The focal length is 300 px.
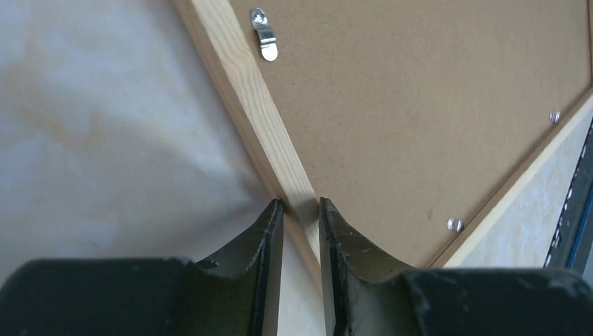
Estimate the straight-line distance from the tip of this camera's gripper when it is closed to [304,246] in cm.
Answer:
2.4

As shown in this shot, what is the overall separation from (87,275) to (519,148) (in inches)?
13.93

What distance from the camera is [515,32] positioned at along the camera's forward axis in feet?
0.883

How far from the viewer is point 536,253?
351mm

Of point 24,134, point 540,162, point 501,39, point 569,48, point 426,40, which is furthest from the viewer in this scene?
point 569,48

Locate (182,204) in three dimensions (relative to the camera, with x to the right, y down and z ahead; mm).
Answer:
(-53, 16, 134)

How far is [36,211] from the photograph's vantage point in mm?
107

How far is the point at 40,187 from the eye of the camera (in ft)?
0.351

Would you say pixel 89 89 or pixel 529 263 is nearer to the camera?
pixel 89 89

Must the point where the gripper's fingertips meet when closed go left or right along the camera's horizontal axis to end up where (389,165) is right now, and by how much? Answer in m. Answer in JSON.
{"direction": "right", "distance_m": 0.057}

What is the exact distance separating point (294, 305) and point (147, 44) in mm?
149

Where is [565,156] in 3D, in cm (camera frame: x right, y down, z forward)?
(32.6, -1.4, 36.9)

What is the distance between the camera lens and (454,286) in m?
0.031

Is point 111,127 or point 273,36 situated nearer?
point 111,127

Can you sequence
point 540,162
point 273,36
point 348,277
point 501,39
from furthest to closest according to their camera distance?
1. point 540,162
2. point 501,39
3. point 273,36
4. point 348,277

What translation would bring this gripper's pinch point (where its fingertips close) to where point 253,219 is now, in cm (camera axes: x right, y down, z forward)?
(-2.4, 0.7, 0.4)

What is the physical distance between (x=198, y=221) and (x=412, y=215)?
14.4cm

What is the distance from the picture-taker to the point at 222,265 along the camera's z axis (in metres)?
0.072

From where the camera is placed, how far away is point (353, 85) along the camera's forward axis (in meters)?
0.172

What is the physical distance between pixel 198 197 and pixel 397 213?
0.130 metres

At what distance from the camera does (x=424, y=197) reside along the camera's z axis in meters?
0.217

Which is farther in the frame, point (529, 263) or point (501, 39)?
point (529, 263)

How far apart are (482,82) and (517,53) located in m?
0.067

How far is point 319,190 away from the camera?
0.166 metres

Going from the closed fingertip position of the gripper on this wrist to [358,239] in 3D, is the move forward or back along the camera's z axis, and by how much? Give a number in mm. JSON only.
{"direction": "back", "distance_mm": 54}

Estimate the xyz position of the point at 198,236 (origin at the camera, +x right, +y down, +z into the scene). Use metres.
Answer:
(-0.047, 0.031, 0.139)

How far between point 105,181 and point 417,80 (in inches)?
7.40
